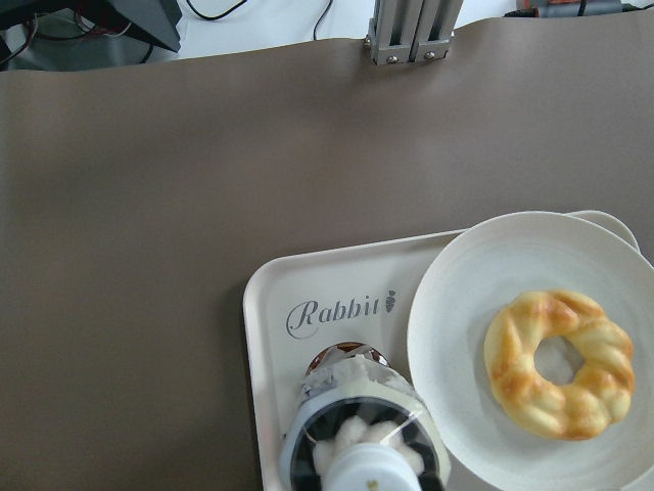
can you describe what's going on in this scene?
a brown surface fills most of the view, with a white tray in the lower right. a round white dish holding a golden ring-shaped pastry sits over the tray, next to a container with a clear top and white pieces inside. some cables and metal hardware are along the top edge.
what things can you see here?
a white tray, a white plate, a ring-shaped pastry, a container with a clear top, a brown surface, some cables and a metal post.
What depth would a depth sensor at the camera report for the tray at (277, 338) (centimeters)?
36.5
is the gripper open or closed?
i can't say for sure, since the gripper's fingers aren't clearly visible here.
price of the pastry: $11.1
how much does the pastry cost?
it costs $11.1.
